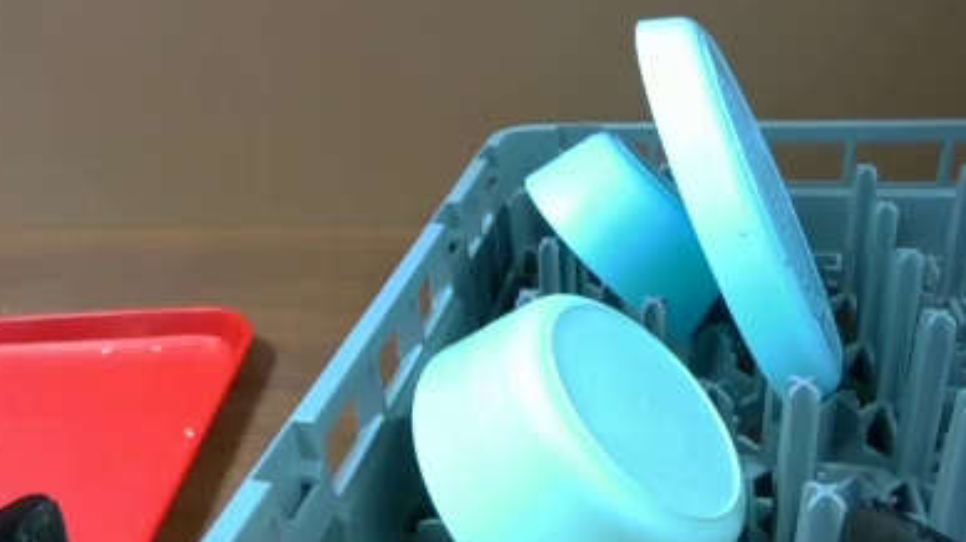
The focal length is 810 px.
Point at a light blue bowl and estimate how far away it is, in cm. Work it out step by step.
Pixel: (612, 207)
Edges: (559, 156), (708, 305)
Span in the image = √((708 − 559)² + (305 − 156)²) = 211 px
Actual span ≈ 10.3 cm
Depth = focal length × actual span / span in the image = 810 × 10.3 / 211 = 39.5 cm
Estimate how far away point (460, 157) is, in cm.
63.3
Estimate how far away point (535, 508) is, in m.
0.231
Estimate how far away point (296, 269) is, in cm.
61.1
